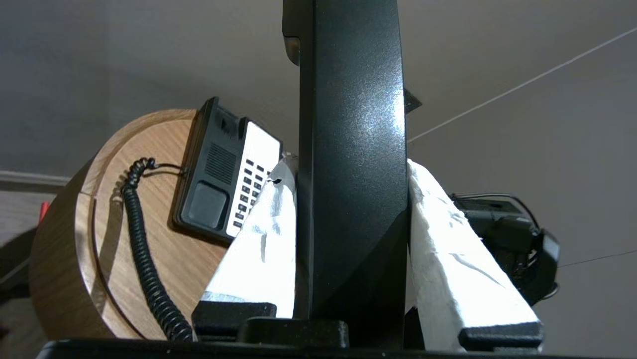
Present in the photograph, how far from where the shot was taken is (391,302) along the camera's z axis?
90 mm

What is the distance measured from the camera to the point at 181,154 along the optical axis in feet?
1.612

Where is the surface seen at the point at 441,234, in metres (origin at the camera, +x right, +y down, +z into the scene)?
(0.029, 0.012, 0.077)

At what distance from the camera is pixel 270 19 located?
1.609ft

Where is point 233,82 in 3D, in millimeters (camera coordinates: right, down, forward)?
(-155, -184, 592)

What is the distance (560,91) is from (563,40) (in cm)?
12.6

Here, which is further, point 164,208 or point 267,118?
point 267,118

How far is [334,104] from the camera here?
95 mm

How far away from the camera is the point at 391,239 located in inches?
3.58

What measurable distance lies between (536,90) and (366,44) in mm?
965

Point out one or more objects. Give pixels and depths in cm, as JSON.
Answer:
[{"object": "handset", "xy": [350, 149], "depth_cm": 9.4}]

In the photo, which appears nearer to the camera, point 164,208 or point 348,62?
point 348,62

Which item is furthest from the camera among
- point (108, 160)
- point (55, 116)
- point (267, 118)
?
point (267, 118)

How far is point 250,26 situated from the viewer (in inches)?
19.35

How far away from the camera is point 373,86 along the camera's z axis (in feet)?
0.319

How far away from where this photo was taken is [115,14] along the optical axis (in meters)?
0.414

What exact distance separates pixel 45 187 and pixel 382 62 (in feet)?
3.105

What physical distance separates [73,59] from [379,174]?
1.772ft
